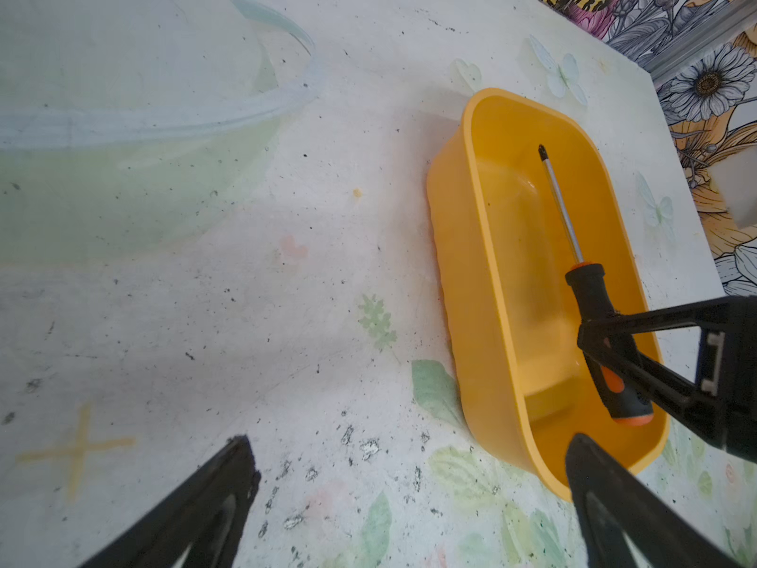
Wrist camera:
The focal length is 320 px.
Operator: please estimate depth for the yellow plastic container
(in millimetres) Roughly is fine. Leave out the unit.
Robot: 268
